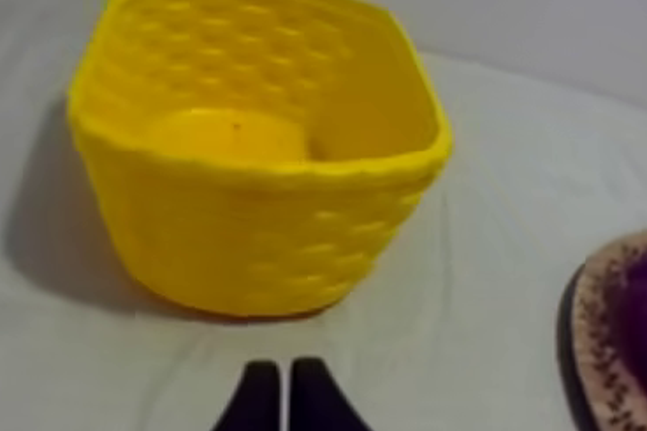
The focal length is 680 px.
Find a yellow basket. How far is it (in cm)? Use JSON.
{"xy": [261, 127], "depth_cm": 49.8}
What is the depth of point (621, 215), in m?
0.514
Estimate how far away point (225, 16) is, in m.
0.461
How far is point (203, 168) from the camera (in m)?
0.289
